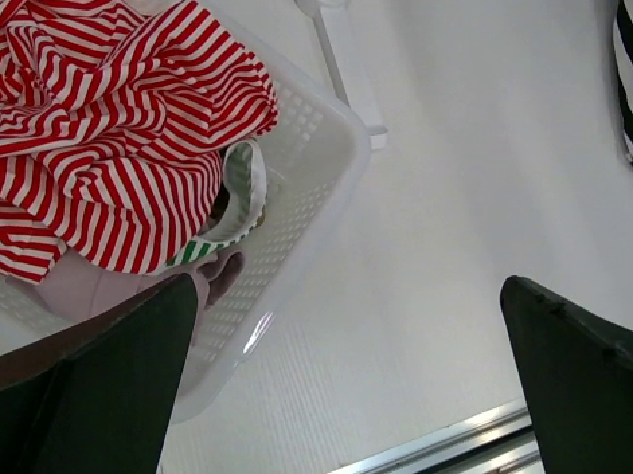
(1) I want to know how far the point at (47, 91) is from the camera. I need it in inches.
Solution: around 12.2 in
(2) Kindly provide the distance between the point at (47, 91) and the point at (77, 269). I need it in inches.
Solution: around 4.4 in
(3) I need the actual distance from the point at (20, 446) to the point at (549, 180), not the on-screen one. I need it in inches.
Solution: around 23.0 in
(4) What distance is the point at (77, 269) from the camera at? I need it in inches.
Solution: around 13.7 in
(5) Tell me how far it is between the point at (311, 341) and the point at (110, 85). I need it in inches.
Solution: around 10.2 in
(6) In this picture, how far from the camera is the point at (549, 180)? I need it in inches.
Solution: around 22.4 in
